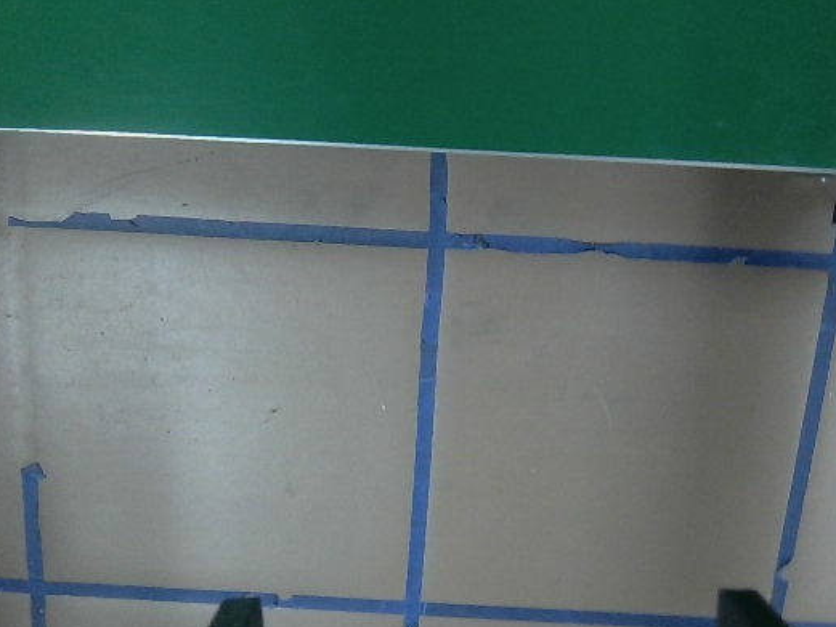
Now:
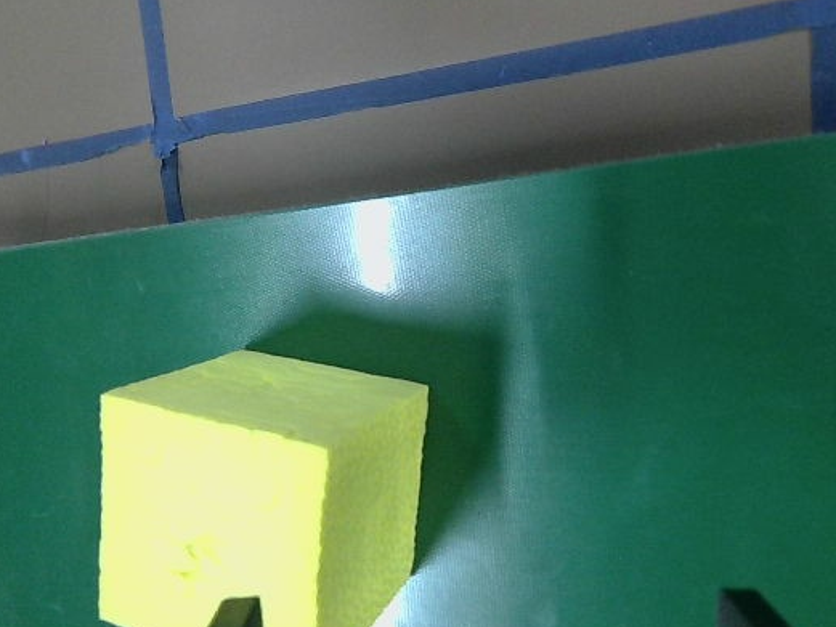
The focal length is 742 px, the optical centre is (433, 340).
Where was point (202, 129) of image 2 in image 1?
out of view
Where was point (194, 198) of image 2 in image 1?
out of view
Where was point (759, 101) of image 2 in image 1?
out of view
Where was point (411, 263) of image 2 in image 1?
out of view
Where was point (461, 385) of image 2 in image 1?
out of view
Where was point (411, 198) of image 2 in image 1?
out of view
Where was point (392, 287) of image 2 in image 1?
out of view
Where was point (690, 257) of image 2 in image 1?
out of view
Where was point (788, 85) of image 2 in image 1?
out of view
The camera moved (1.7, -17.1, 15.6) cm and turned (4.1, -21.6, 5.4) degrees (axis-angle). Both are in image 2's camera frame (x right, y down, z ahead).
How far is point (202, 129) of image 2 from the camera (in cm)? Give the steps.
Match in image 1: out of view, so can't triangulate
Depth by eye: about 29.7 cm
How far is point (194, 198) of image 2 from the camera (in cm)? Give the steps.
Match in image 1: out of view, so can't triangulate
Depth by eye: about 30.4 cm
